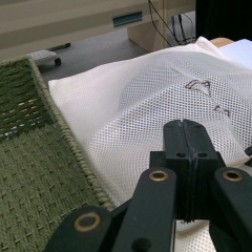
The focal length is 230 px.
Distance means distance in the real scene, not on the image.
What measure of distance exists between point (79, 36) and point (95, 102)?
45.52 inches

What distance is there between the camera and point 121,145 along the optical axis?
28.4cm

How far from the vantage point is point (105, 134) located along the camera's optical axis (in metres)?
0.304

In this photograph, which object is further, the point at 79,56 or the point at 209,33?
the point at 79,56

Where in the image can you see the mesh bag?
(156,110)

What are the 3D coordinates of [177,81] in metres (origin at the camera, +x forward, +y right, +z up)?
(0.324, 0.074, 0.065)

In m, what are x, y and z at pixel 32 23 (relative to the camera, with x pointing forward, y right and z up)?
(1.281, -0.489, 0.542)

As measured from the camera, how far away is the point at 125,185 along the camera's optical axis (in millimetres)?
244

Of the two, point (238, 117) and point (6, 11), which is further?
point (6, 11)

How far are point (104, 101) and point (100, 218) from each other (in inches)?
13.54

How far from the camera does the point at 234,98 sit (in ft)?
1.019

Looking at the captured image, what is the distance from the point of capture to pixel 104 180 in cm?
27.3

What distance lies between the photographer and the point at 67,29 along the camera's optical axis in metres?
1.377

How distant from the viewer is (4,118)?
0.373m

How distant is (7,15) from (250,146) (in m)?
1.336

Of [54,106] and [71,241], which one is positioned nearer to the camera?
[71,241]

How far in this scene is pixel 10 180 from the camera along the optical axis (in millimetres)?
325

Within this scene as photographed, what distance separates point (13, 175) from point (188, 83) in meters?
0.273
